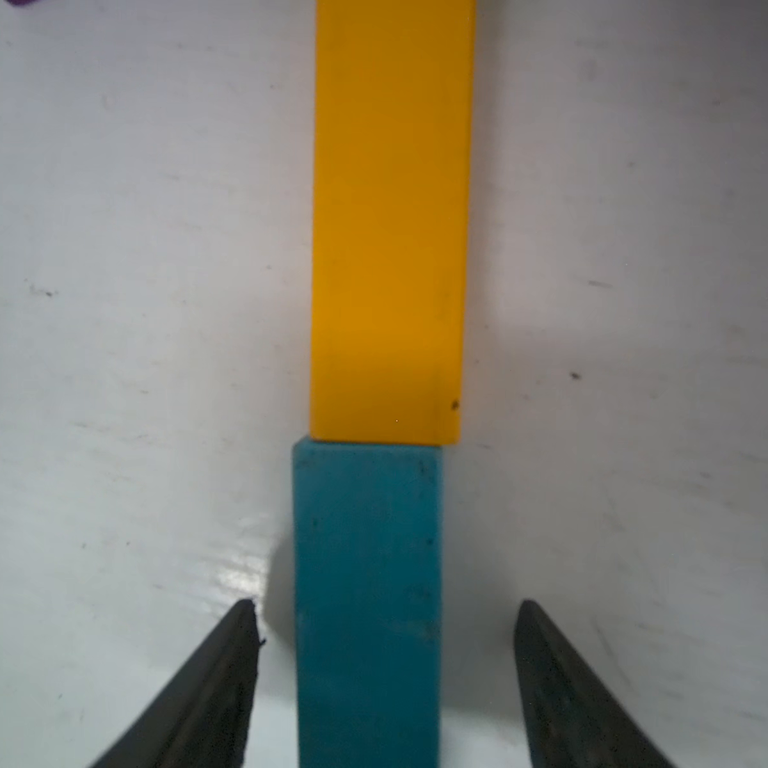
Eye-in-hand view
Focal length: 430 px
1. Moving forward 30 mm along where it's aimed, does the hand stay short of the orange bar at pixel (x=389, y=219)?
no
2. End effector frame, image vertical: up or down toward the orange bar at pixel (x=389, y=219)?
up
